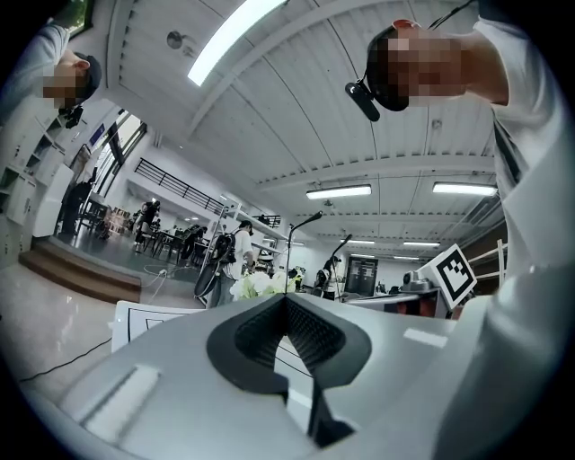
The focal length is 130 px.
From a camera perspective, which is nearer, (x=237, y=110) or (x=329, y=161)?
(x=237, y=110)

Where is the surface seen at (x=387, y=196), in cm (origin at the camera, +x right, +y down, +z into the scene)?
(220.9, -66.6, 246.6)

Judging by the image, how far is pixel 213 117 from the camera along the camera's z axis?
162.5 cm

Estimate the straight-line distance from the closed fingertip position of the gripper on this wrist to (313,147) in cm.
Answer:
227.0

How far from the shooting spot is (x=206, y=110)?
52.97 inches

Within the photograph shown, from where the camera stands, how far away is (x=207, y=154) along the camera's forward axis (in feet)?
7.513

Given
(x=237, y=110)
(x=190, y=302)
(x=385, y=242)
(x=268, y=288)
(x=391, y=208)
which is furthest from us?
(x=385, y=242)

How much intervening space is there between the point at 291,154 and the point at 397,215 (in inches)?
122.50

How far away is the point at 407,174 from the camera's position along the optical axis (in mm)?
1761

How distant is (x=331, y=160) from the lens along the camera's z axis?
2065mm

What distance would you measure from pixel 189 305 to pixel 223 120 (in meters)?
3.071

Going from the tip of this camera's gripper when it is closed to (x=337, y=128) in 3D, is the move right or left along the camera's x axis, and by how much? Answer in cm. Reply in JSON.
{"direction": "right", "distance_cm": 69.3}

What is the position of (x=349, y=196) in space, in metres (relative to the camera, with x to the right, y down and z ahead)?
(1.499, -0.713, 2.897)

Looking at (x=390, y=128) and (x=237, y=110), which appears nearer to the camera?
(x=390, y=128)

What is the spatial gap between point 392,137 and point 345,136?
646 millimetres

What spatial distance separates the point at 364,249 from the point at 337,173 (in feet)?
12.228

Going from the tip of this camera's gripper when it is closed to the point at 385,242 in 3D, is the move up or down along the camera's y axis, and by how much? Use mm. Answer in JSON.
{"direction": "down", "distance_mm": 470}

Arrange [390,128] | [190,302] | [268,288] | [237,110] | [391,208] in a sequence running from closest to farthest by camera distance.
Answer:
1. [268,288]
2. [390,128]
3. [237,110]
4. [190,302]
5. [391,208]

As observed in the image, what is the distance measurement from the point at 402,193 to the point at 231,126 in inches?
134.19

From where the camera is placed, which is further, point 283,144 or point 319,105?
point 283,144

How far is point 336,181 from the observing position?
253.7 centimetres

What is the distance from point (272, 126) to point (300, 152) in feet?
2.018

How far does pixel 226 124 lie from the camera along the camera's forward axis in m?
1.755

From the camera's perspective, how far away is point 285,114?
148.1 centimetres

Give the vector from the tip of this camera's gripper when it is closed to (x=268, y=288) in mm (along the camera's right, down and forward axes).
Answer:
(-45, 85, 179)

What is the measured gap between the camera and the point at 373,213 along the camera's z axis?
328.1cm

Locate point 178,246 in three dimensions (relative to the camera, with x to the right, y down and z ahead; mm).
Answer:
(-3404, 621, 3692)
